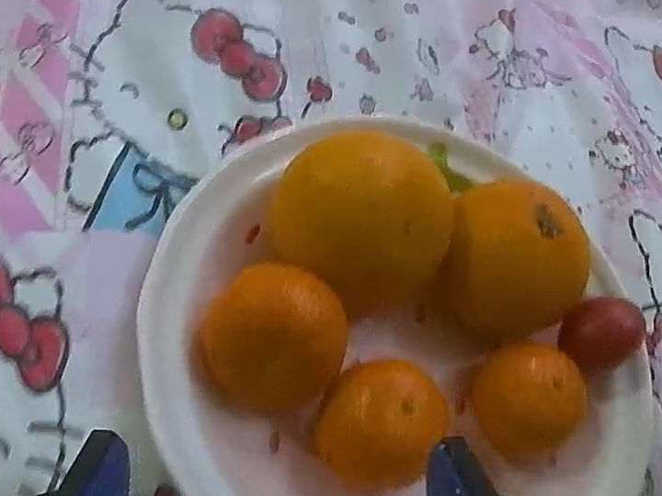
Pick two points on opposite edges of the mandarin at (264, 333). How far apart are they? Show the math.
Actual size ≈ 4.4 cm
Opposite edges: (221, 289), (323, 394)
Apparent size = √((323 − 221)² + (394 − 289)²) = 146 px
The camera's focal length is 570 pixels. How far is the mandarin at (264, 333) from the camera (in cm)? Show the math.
Distance = focal length × actual size ÷ apparent size = 570 × 4.4 ÷ 146 = 17.2 cm
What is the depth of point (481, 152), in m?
0.228
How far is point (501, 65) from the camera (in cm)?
26.6
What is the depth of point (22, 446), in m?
0.151
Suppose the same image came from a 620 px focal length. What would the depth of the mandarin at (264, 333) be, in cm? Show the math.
Distance = focal length × actual size ÷ apparent size = 620 × 4.4 ÷ 146 = 18.7 cm
